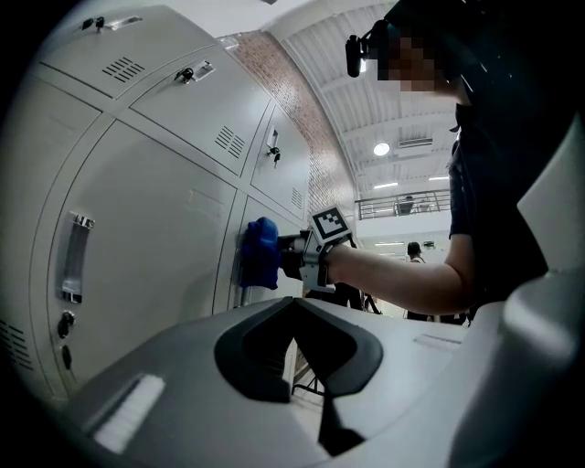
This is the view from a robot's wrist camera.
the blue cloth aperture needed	7.7cm
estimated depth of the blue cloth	25.5cm
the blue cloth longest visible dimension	13.7cm
